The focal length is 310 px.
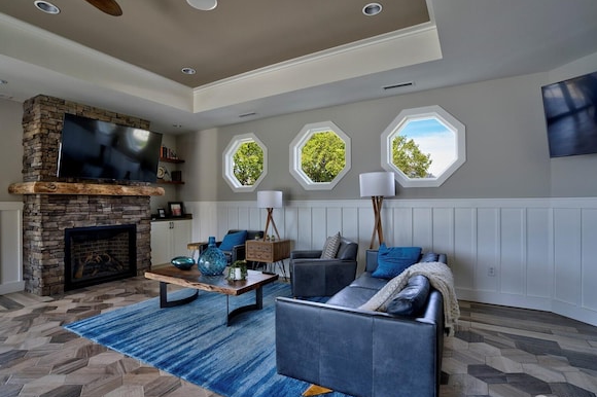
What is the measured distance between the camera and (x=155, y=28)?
3133 mm

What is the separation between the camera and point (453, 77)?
142 inches

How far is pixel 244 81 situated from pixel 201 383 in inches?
147

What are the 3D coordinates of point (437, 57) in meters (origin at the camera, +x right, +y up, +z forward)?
(1.41, 1.43, 3.13)

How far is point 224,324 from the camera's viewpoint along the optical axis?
306 centimetres

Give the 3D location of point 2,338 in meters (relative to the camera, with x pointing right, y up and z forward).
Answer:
(-2.68, -1.27, 2.75)

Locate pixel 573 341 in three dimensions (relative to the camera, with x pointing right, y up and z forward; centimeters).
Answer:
(241, -126, 269)

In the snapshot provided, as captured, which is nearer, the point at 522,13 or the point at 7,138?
the point at 522,13

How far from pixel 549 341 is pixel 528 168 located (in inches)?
73.4

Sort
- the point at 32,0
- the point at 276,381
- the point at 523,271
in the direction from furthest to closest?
the point at 523,271
the point at 32,0
the point at 276,381

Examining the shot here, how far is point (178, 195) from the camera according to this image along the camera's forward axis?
21.5 ft

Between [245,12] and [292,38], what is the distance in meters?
0.64

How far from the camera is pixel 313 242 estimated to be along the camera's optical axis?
485cm

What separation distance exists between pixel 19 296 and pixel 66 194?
143 cm

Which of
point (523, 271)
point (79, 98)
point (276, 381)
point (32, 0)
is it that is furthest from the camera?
point (79, 98)

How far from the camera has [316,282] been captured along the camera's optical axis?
3657 millimetres

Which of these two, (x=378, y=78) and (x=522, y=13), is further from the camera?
(x=378, y=78)

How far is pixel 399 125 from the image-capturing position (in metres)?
4.22

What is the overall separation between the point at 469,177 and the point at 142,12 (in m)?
3.99

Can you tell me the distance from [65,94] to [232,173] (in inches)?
107

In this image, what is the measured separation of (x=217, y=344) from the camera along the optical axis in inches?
105

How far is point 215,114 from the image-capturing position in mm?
5047
